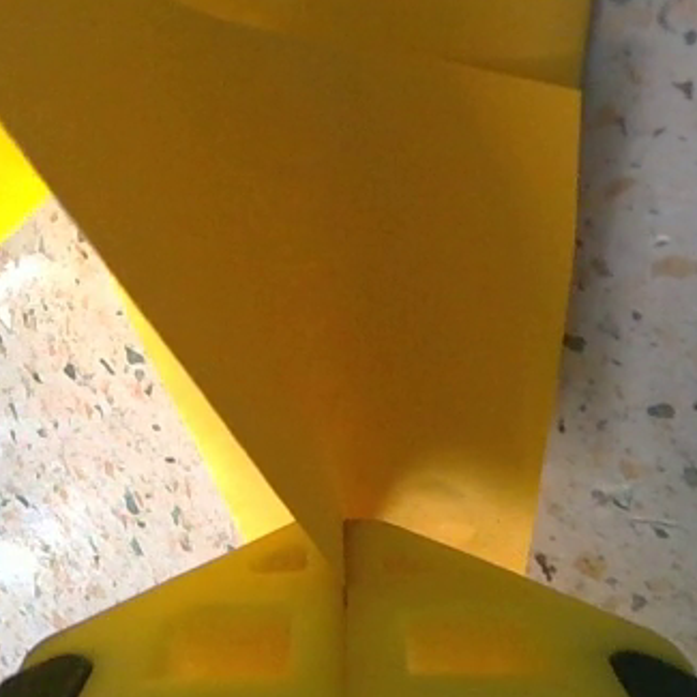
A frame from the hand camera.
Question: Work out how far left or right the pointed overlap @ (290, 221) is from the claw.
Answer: 0.6 cm to the left.

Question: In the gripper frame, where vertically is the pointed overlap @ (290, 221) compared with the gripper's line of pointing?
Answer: 4.0 cm up.

